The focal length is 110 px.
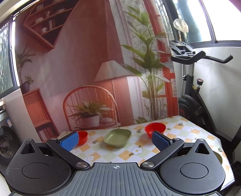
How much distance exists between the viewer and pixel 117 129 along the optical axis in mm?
702

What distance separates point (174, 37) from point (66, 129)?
1611mm

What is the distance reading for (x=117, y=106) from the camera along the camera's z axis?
0.871 meters

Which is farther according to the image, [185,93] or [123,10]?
[185,93]

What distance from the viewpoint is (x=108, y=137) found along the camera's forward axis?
66.5 centimetres

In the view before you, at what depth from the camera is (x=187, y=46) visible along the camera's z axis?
743mm

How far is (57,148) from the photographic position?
0.074 metres

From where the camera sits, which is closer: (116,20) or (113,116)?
(116,20)

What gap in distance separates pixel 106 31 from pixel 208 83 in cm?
102.9

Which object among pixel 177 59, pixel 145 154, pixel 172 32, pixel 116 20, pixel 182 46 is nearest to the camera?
pixel 145 154

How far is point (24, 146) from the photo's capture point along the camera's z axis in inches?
2.50

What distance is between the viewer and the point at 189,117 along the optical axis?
2.651 feet

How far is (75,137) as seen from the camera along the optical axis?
0.122 metres

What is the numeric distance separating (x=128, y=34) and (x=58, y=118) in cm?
86.2

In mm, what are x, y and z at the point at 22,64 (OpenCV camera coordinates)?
(-764, -340, 649)

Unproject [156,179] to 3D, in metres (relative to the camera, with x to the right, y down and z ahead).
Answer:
(0.020, 0.037, 0.045)

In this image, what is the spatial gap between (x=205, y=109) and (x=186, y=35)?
1.004 m

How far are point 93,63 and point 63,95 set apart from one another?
0.329 metres

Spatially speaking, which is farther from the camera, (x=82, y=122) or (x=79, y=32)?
(x=82, y=122)

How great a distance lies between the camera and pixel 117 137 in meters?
0.650

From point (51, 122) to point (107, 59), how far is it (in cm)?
69.1

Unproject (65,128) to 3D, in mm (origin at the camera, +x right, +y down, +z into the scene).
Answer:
(-436, 202, 902)

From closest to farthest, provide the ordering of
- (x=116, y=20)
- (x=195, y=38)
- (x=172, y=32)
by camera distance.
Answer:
(x=116, y=20) < (x=195, y=38) < (x=172, y=32)
